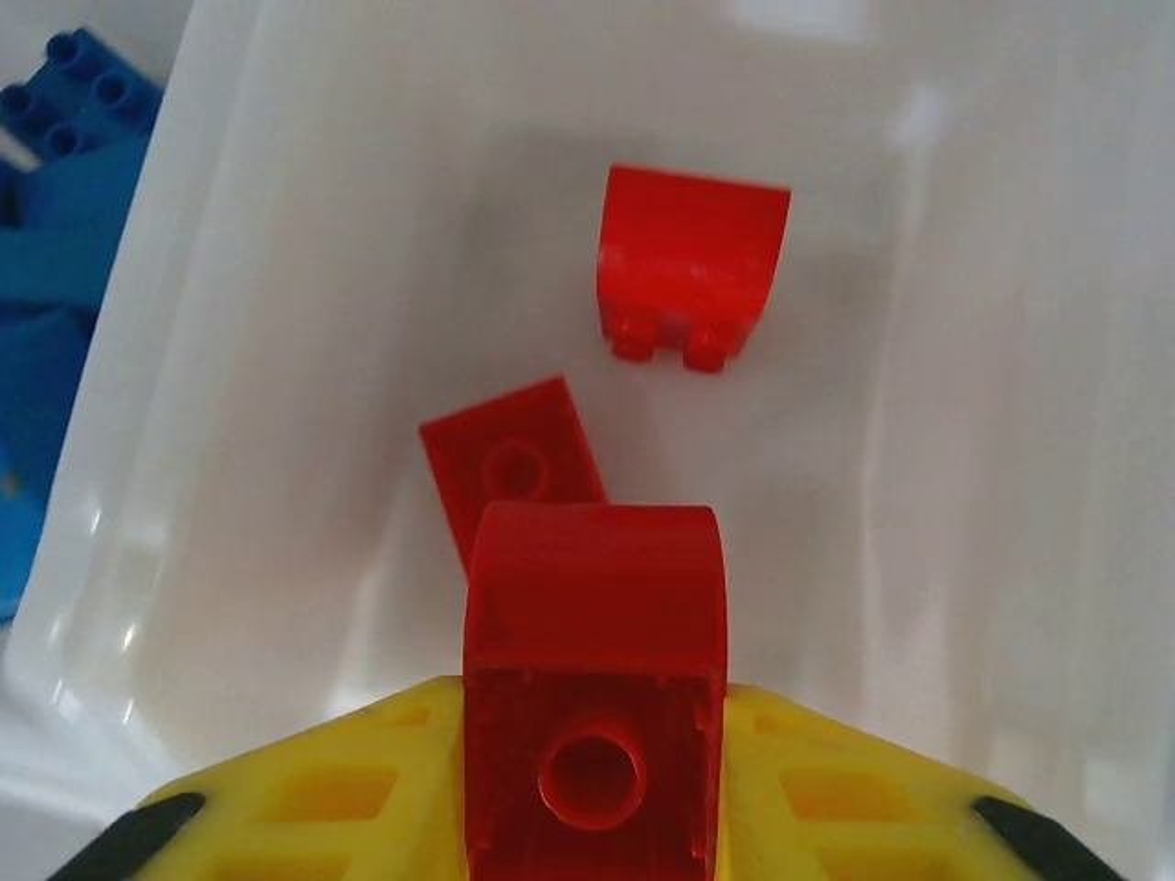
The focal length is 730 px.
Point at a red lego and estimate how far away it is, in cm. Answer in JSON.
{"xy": [691, 246], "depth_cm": 12.8}
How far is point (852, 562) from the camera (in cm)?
15.9
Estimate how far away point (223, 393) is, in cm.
9.7
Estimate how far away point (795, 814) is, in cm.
6.6
